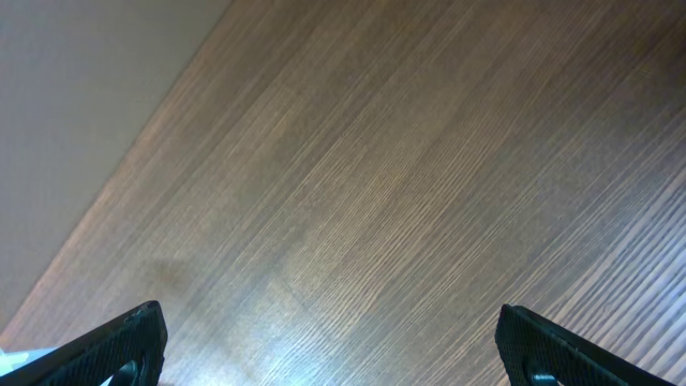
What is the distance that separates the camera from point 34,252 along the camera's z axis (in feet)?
1.545

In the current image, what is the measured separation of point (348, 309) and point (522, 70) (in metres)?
0.284

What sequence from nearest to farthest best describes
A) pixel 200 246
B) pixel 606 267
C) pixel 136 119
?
pixel 606 267
pixel 200 246
pixel 136 119

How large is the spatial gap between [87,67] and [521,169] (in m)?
0.475

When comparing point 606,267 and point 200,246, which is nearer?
point 606,267

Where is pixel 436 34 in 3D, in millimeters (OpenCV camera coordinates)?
(102, -164, 363)

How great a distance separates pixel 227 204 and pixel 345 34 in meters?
0.240

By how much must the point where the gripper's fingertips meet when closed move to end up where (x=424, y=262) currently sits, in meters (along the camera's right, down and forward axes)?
(0.080, 0.031, 0.231)

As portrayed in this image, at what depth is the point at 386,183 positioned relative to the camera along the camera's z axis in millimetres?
352

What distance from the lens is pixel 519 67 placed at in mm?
329

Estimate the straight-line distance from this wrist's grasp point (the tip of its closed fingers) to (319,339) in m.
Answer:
0.276

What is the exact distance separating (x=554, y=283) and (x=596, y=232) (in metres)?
0.055

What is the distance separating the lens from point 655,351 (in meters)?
0.260

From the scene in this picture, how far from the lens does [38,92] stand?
0.374m

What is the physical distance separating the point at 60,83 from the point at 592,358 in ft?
1.652

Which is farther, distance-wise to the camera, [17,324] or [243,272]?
[17,324]

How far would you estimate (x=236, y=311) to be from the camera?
0.382 metres

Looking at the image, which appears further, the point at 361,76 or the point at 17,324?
the point at 17,324

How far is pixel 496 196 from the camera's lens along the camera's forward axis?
0.316 metres

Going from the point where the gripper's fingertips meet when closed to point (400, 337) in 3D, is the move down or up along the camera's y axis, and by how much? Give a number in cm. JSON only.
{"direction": "down", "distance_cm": 10.0}

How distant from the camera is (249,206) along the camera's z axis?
40.1 centimetres

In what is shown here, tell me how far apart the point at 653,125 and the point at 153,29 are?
524 millimetres

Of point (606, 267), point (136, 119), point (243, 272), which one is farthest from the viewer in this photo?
point (136, 119)

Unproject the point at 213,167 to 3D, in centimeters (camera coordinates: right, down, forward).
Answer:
(-15.5, -2.9, 42.7)

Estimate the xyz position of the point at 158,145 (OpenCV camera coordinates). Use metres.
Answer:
(-0.244, -0.062, 0.464)

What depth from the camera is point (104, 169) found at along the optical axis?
47.7 centimetres

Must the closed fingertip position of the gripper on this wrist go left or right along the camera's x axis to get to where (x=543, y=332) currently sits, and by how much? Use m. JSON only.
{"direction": "right", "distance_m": 0.045}
